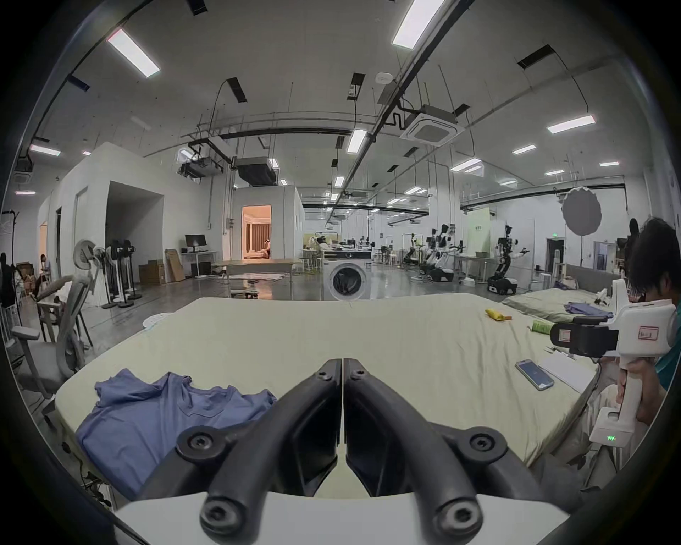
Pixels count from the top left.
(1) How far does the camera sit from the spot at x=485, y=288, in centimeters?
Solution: 411.2
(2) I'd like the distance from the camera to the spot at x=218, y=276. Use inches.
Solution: 220.5
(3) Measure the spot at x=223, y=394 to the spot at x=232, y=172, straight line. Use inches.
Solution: 304.7
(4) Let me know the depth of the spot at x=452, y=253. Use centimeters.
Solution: 515.8
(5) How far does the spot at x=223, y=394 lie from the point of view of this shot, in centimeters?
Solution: 36.2
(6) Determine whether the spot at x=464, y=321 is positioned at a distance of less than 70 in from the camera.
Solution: yes
